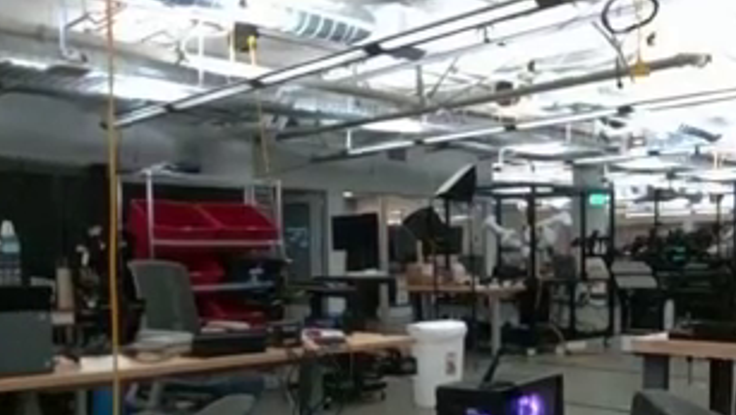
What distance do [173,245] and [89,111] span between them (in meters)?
1.721

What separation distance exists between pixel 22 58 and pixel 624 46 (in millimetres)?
3493

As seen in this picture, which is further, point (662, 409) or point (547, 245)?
point (547, 245)

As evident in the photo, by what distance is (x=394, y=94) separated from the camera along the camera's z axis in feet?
16.815

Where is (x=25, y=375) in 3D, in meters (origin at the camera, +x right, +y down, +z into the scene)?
(-0.914, 0.447, 2.023)

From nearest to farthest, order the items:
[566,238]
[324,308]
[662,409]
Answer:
[662,409]
[324,308]
[566,238]

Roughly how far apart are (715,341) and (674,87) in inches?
133.09

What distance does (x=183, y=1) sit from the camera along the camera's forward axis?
4.012 meters

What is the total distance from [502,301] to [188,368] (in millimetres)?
2899

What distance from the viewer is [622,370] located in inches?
185.61

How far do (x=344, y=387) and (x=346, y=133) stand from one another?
1.669 m

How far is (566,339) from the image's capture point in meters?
4.701

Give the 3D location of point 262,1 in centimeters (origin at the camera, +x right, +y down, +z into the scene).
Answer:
(-55.7, -107.4, 421.9)

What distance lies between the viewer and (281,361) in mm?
2572

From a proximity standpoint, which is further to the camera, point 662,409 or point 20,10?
point 20,10

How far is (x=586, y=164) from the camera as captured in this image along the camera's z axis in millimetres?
5074

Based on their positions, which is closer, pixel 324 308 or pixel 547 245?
pixel 324 308

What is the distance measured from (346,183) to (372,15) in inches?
40.69

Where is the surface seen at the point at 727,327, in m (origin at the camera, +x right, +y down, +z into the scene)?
(0.937, 0.313, 2.000)

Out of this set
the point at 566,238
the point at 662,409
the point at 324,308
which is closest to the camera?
the point at 662,409

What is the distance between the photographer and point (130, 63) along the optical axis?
15.918ft

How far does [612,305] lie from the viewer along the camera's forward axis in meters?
4.486

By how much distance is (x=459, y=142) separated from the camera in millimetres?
5122
